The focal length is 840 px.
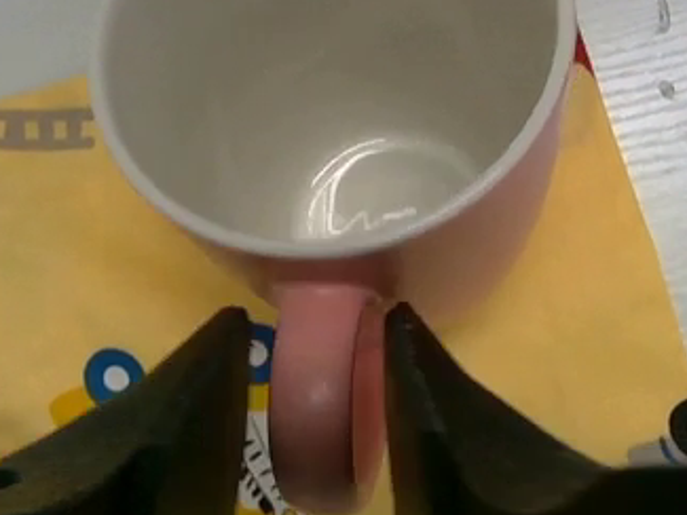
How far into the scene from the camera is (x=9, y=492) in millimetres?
72

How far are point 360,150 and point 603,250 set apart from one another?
0.242ft

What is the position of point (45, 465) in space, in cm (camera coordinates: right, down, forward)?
(-2.9, 2.0, 8.2)

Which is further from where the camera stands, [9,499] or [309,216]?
[309,216]

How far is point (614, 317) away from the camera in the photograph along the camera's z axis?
226 mm

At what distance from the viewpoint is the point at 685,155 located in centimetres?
22.7

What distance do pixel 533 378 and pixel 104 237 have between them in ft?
0.430

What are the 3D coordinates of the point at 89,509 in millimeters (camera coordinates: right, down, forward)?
(-20, 20, 67)

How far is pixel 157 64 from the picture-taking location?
0.508ft

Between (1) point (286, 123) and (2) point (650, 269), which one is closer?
(1) point (286, 123)

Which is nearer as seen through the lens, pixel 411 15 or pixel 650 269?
pixel 411 15

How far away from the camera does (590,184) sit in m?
0.230

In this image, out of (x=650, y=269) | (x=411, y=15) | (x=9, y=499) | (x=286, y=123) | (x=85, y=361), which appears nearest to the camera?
(x=9, y=499)

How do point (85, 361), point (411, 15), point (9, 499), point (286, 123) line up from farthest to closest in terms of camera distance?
point (85, 361) → point (286, 123) → point (411, 15) → point (9, 499)

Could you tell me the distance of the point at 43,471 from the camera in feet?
0.263

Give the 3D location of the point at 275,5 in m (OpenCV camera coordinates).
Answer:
(-0.014, -0.053, 0.172)

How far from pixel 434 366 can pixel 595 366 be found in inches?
4.95

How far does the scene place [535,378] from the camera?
228 millimetres

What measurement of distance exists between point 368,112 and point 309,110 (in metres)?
0.014

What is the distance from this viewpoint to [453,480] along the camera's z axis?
76mm

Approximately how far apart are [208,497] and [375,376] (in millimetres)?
42

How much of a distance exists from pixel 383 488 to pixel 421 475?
14.1 cm

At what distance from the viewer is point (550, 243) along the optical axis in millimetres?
230
